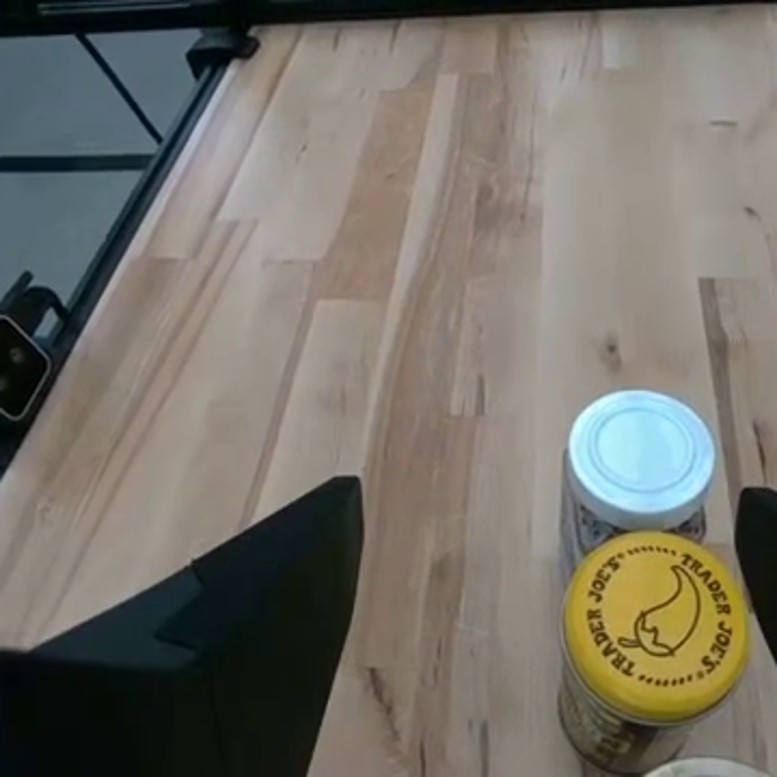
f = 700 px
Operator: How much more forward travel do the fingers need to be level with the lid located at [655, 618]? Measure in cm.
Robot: 5.3
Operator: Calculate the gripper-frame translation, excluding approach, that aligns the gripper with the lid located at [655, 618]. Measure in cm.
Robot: 3.3 right; 6.2 down
